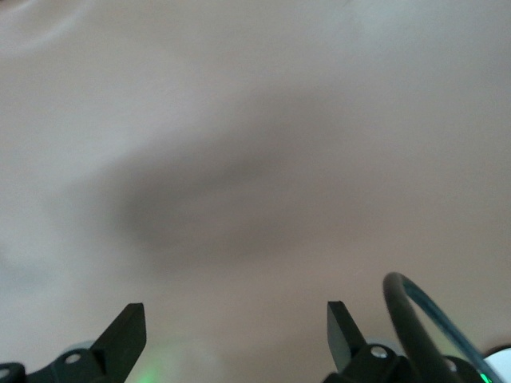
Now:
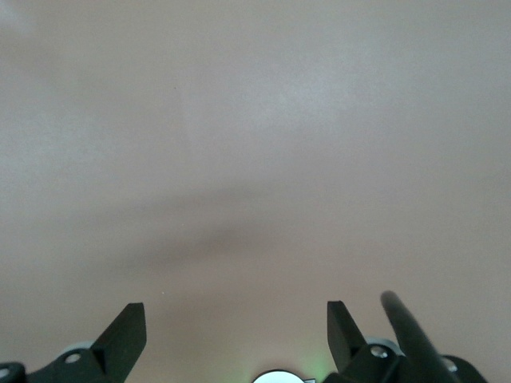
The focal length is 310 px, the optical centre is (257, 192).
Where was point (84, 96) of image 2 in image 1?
[221, 61]
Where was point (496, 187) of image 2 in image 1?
out of view
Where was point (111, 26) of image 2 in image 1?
out of view
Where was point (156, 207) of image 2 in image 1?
[336, 183]
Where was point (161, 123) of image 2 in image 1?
[329, 70]
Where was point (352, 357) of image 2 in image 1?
on the gripper
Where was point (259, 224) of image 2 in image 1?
[485, 182]
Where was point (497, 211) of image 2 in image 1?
out of view
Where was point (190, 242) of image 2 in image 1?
[385, 219]
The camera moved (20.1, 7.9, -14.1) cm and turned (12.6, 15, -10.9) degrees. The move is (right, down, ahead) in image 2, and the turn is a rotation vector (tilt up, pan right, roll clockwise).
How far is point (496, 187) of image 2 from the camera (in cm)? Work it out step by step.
Match in image 1: out of view, so can't triangulate
Estimated depth ≈ 64.8 cm
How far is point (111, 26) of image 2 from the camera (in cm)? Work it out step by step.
Match in image 1: out of view, so can't triangulate
Estimated depth ≈ 60.3 cm
